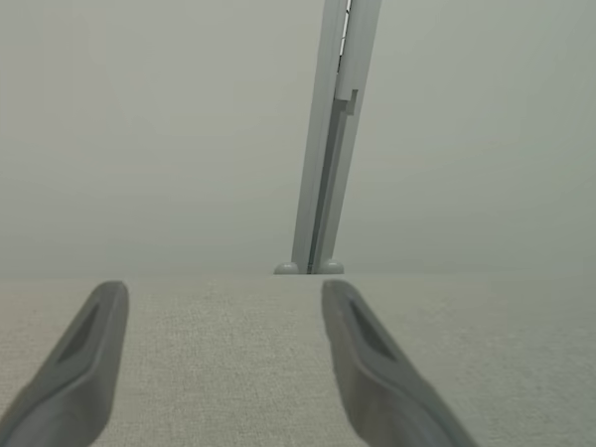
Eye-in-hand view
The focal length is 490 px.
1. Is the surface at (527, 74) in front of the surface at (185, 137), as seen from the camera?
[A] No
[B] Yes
A
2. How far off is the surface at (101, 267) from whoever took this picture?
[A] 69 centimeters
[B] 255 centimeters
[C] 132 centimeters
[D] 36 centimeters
A
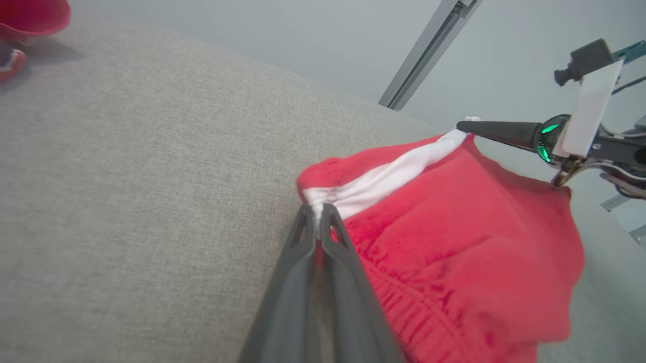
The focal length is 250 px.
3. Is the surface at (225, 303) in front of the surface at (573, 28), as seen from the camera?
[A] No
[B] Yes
B
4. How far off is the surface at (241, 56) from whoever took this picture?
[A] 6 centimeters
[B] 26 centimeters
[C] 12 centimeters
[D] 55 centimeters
B
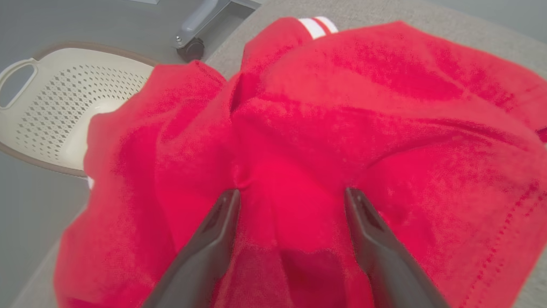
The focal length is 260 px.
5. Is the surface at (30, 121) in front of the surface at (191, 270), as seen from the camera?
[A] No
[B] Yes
A
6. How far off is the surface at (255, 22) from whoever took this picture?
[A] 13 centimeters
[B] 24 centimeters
B
